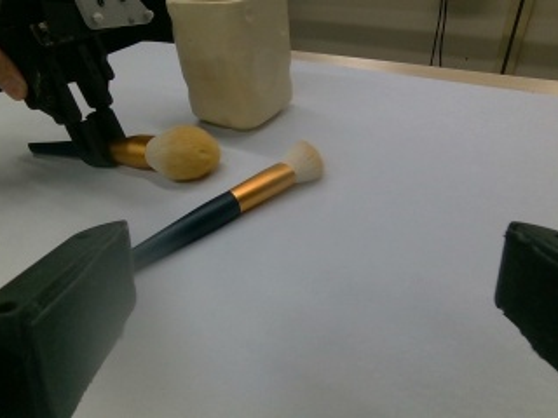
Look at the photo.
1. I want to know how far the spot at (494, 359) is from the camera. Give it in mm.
The distance from the camera to the spot at (494, 359) is 157mm.
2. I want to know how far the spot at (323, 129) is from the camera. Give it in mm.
The distance from the camera to the spot at (323, 129) is 334mm.
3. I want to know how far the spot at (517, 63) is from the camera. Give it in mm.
The distance from the camera to the spot at (517, 63) is 1263mm.
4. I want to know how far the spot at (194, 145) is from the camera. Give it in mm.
The distance from the camera to the spot at (194, 145) is 272mm.
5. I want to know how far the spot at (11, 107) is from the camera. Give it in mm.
The distance from the camera to the spot at (11, 107) is 453mm.
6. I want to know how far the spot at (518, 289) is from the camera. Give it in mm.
The distance from the camera to the spot at (518, 289) is 83mm.
